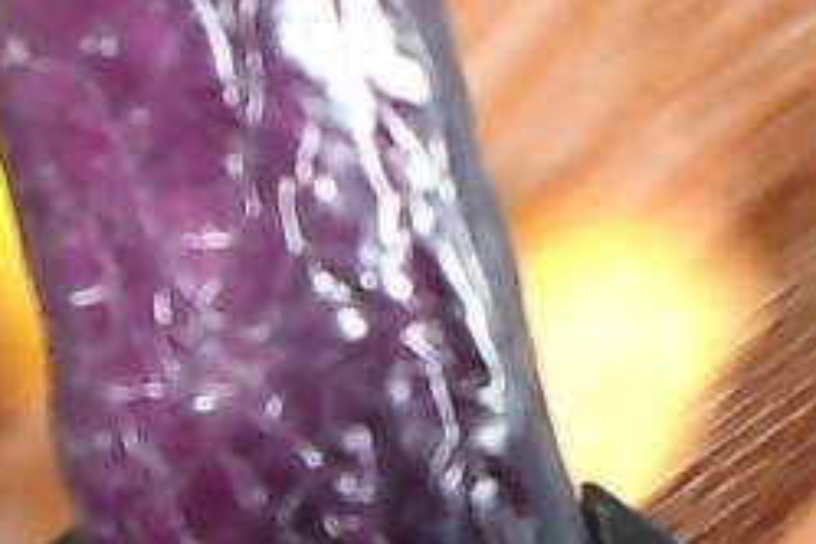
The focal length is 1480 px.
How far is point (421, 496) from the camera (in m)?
0.099
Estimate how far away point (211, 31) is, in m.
0.097
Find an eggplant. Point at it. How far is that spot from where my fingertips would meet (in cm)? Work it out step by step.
Where the fingertips would meet: pixel (361, 535), depth ≈ 13.3 cm
Eggplant: pixel (244, 201), depth ≈ 9.8 cm
Forward = object depth − fingertip depth = 9.8 − 13.3 = -3.5 cm
Right of the fingertips ≈ -0.8 cm
Down from the fingertips ≈ -2.9 cm
Total distance = √(forward² + right² + down²) = √((-3.5)² + (-0.8)² + (-2.9)²) = 4.6 cm
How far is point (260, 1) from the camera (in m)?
0.098
